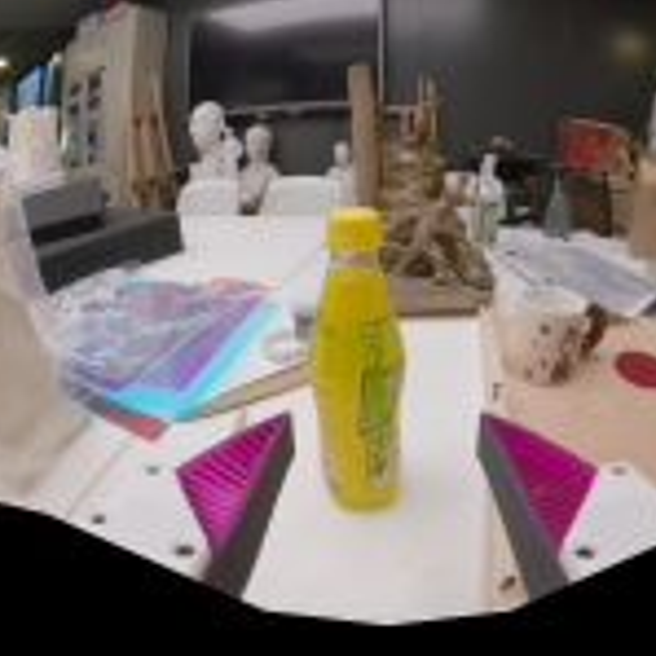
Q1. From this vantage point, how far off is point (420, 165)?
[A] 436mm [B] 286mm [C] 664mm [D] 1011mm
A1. C

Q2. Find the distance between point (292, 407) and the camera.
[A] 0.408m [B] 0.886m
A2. A

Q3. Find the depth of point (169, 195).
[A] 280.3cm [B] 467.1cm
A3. A

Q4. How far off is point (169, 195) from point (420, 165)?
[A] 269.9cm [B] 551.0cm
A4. A

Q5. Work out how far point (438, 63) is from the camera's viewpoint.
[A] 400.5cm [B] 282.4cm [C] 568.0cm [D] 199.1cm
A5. D

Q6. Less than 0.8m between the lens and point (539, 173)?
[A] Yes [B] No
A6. B

